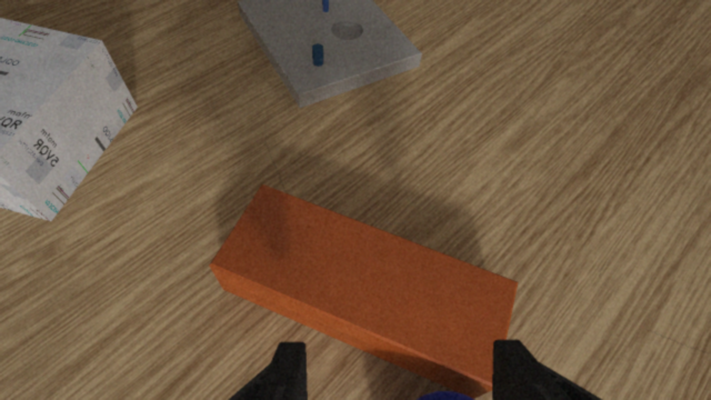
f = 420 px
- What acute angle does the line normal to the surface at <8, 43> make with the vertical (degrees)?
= 0
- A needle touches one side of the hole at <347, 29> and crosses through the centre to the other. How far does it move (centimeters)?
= 2
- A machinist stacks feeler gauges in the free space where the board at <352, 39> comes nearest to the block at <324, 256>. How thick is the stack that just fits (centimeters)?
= 8
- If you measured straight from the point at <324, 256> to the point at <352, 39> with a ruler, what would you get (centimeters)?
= 17
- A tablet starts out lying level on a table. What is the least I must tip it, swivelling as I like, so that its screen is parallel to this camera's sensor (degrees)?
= 32
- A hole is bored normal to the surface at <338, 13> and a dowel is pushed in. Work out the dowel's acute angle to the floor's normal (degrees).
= 0
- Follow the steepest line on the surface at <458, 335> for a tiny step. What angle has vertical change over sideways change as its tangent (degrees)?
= 0
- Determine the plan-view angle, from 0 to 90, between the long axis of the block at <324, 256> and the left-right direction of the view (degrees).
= 22
